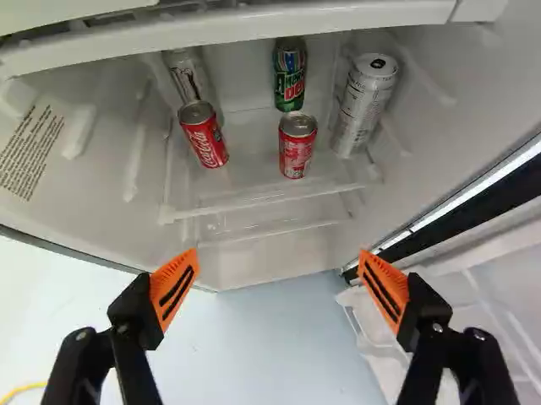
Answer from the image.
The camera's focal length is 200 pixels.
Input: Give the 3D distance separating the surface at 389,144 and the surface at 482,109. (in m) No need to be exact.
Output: 0.14 metres
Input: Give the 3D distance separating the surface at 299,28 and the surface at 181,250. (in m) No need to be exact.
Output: 0.40 metres
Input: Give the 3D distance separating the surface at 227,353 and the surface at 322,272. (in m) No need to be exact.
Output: 0.38 metres
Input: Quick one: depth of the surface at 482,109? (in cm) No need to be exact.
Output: 19 centimetres
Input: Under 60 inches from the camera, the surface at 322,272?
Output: yes
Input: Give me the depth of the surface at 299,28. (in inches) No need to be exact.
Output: 6 inches
